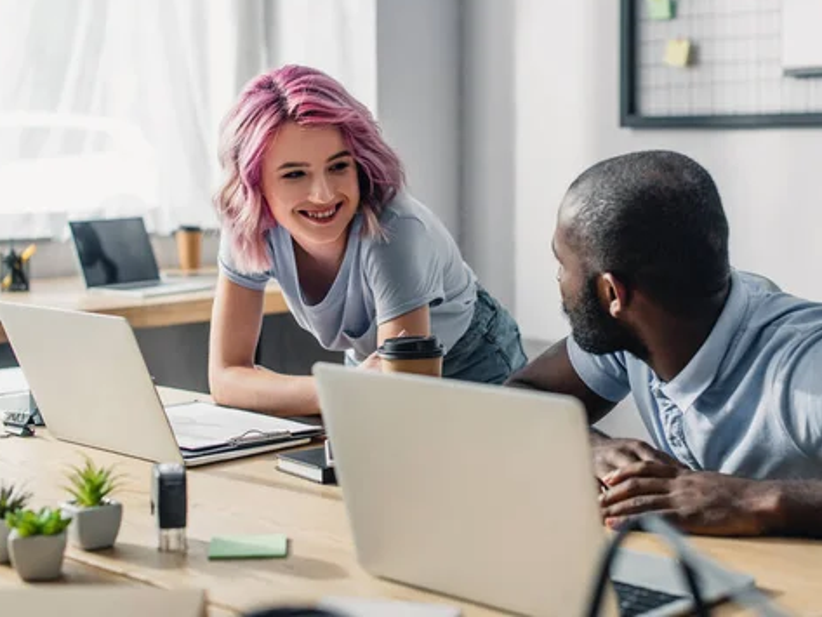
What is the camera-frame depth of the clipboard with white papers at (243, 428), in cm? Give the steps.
Edges: (174, 437), (320, 425)
Physical size parallel to the image plane ≈ 21.5 cm
Apparent size = √((320 - 174)² + (437 - 425)²) = 146 px
Focal length ≈ 1360 px
Depth = focal length × physical size / apparent size = 1360 × 21.5 / 146 = 200.3 cm
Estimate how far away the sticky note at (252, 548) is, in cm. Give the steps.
Edges: (207, 548), (289, 546)
Physical size parallel to the image plane ≈ 8.4 cm
Apparent size = √((289 - 207)² + (548 - 546)²) = 82 px
Depth = focal length × physical size / apparent size = 1360 × 8.4 / 82 = 139.3 cm
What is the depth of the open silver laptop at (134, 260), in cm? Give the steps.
Edges: (85, 285), (210, 278)
Physical size parallel to the image plane ≈ 31.9 cm
Apparent size = √((210 - 85)² + (285 - 278)²) = 125 px
Depth = focal length × physical size / apparent size = 1360 × 31.9 / 125 = 347.1 cm
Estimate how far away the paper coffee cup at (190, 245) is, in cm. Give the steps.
Edges: (188, 226), (188, 270)
Physical size parallel to the image plane ≈ 12.6 cm
Apparent size = 270 - 226 = 44 px
Depth = focal length × physical size / apparent size = 1360 × 12.6 / 44 = 389.5 cm
